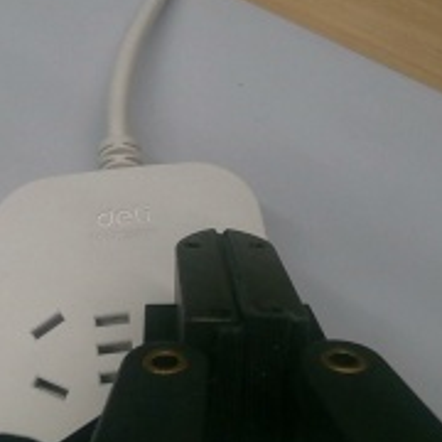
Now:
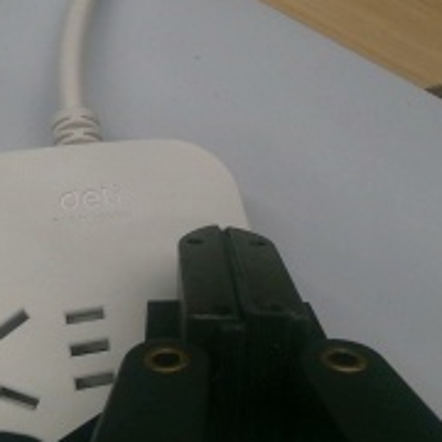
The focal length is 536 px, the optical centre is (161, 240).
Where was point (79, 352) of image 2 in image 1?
[105, 351]
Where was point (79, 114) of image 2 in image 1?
[122, 141]
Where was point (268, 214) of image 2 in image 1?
[303, 232]
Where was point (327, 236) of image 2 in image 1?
[362, 254]
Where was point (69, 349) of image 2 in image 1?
[97, 349]
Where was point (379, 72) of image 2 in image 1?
[425, 91]
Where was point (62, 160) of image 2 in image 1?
[101, 183]
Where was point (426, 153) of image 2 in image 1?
out of view
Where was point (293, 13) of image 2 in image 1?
[343, 36]
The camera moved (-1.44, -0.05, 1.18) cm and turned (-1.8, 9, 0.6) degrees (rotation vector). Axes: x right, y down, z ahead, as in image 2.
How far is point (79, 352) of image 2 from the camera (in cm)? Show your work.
In image 1: (105, 351)
Lens distortion: small
Without the rotation = (105, 351) rotated by (1.8, -9, -0.6) degrees = (19, 338)
Parallax in x = 19 - 79 = -60 px
Pixels from centre = 19 - 161 = -142 px
Depth = (focal length * move right - pixels from centre * move ahead) / parallax = (536 * (-1.44) - (-142) * 1.18) / (-60) = (-771.84 - (-167.56)) / (-60) = -604.28 / (-60) = 10.1 cm
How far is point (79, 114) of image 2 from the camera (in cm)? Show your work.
In image 1: (122, 141)
Lens distortion: small
Without the rotation = (122, 141) rotated by (1.8, -9, -0.6) degrees = (34, 122)
Parallax in x = 34 - 79 = -45 px
Pixels from centre = 34 - 161 = -127 px
Depth = (focal length * move right - pixels from centre * move ahead) / parallax = (536 * (-1.44) - (-127) * 1.18) / (-45) = (-771.84 - (-149.86)) / (-45) = -621.98 / (-45) = 13.8 cm
